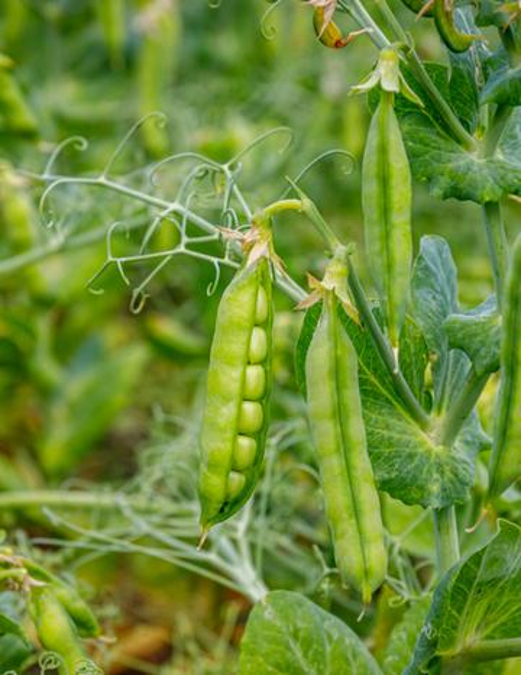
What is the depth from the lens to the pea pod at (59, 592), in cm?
64.3
